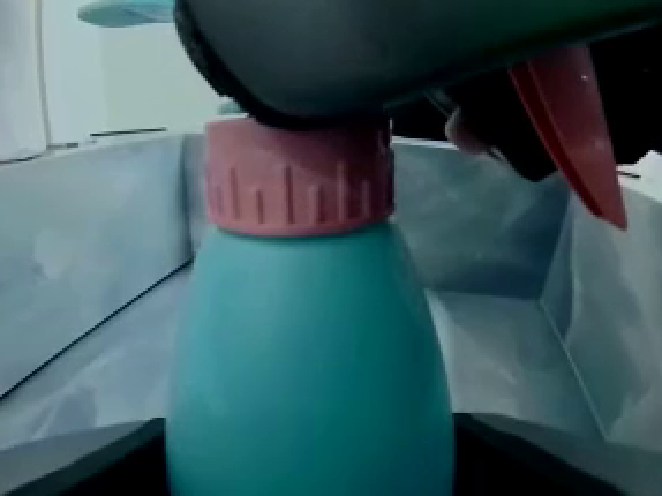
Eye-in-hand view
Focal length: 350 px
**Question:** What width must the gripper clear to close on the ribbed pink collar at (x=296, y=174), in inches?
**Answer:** Around 0.5 in, I'd say.

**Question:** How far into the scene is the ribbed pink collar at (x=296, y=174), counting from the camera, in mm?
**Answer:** Estimated at 43 mm.

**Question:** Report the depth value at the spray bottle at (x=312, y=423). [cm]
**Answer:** I'd estimate 4.3 cm.

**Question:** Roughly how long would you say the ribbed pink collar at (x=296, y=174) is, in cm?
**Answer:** I'd put the ribbed pink collar at (x=296, y=174) at 2.6 cm.

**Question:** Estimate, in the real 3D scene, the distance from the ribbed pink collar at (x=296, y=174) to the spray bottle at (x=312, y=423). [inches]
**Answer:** ~1.3 in

